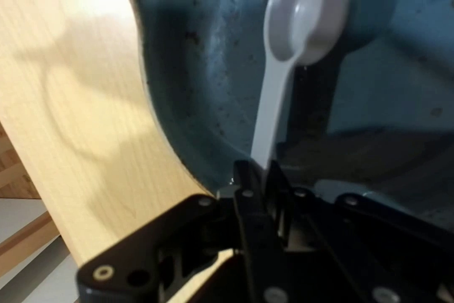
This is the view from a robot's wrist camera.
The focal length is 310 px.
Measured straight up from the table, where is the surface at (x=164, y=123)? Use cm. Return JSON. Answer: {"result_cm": 3.4}
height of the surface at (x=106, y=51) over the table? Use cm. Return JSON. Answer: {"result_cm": 0.0}
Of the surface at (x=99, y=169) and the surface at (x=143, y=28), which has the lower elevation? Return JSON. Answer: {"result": "surface at (x=99, y=169)"}
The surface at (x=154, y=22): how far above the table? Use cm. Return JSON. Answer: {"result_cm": 3.1}
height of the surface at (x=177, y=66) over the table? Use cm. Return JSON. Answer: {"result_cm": 1.8}
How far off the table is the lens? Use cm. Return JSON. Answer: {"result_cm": 17.7}
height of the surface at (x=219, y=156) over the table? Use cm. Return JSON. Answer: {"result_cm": 1.7}
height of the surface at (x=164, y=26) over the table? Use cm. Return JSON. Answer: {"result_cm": 2.5}
